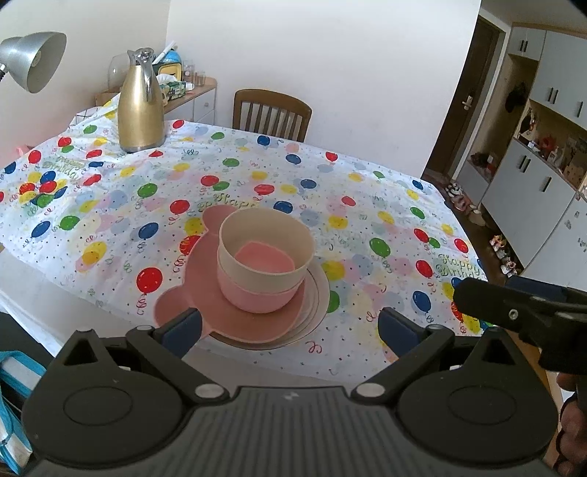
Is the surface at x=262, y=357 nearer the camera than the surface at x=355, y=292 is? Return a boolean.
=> True
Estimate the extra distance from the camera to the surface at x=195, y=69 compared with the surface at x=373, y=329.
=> 87.1 centimetres
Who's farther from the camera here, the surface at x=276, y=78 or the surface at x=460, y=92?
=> The surface at x=460, y=92
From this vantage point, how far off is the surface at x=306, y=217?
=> 56.1 centimetres
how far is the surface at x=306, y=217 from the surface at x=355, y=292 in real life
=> 19.9 centimetres
